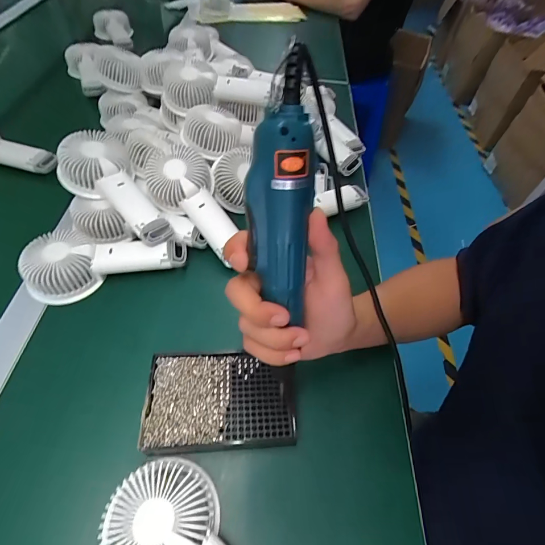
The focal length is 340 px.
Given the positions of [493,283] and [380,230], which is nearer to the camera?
[493,283]

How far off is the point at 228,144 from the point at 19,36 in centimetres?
92.9

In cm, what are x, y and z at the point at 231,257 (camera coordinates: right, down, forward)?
(-2.9, -1.0, 23.4)

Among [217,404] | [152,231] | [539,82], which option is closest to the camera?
[217,404]

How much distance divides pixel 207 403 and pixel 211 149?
1.103ft

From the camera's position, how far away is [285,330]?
24.7 centimetres

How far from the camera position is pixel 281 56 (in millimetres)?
1121

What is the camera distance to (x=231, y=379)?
33.8 centimetres

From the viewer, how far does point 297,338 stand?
249 millimetres

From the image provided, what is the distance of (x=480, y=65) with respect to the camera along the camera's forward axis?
2.12m

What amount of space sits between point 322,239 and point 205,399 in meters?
0.20

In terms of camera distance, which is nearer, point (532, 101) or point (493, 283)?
point (493, 283)

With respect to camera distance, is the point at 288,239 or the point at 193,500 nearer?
the point at 288,239

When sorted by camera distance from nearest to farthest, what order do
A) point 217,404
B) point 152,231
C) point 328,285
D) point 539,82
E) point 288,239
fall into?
point 288,239
point 328,285
point 217,404
point 152,231
point 539,82

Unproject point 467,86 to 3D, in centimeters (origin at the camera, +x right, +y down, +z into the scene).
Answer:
(122.7, -116.6, 212.5)

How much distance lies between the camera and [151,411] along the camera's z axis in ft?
1.02

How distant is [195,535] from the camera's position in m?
0.25

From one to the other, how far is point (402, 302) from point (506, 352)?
100 millimetres

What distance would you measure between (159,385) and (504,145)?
1.84 m

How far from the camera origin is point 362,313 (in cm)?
33.1

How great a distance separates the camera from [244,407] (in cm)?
32.4

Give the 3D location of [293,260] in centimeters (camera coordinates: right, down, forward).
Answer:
(1.4, -0.8, 23.0)

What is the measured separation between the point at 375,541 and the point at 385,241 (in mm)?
1435
